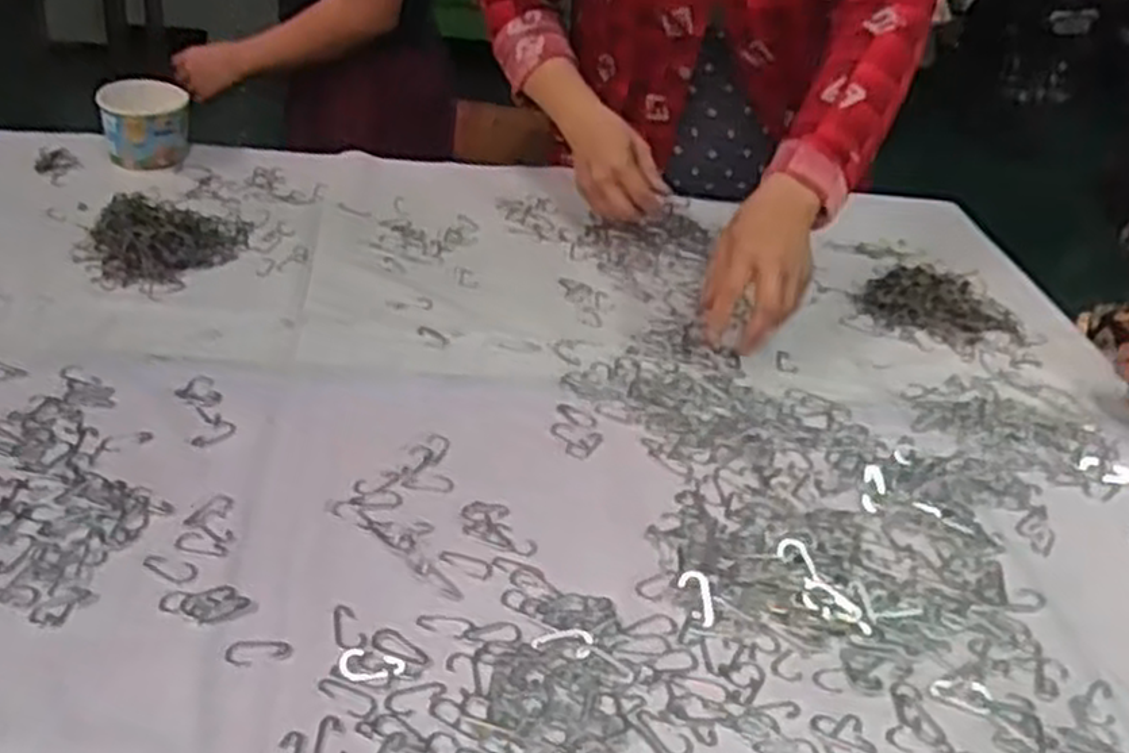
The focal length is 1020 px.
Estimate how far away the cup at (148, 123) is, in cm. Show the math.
Endpoints: (95, 102), (190, 102)
Physical size: about 10.4 cm
Size in the image = 190 - 95 = 95 px
Depth = focal length * physical size / size in the image = 1020 * 10.4 / 95 = 111.7 cm
